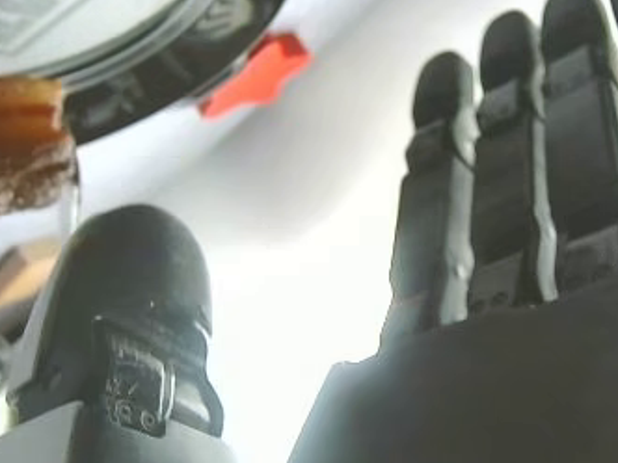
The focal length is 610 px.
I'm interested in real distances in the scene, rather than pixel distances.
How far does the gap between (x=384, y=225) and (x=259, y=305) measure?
0.364ft

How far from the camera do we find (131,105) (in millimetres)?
270

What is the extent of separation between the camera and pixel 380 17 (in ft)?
1.099

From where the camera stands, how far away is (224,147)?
40.7cm

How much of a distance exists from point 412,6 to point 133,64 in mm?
148

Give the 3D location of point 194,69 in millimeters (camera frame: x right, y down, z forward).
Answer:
(-45, -66, 268)

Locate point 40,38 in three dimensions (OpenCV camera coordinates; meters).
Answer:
(-0.085, -0.064, 0.225)

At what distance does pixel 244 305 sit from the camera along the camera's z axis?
443mm

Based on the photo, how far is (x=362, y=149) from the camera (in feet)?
1.207

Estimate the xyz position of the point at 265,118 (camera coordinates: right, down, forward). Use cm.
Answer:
(-2.5, -6.9, 38.8)

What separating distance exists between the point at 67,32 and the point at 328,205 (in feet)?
0.630

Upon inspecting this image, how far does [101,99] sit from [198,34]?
0.045 meters

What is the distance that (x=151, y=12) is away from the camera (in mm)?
241

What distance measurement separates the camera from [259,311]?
440 mm

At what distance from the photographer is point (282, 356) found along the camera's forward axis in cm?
44.4

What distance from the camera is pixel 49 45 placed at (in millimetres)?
231
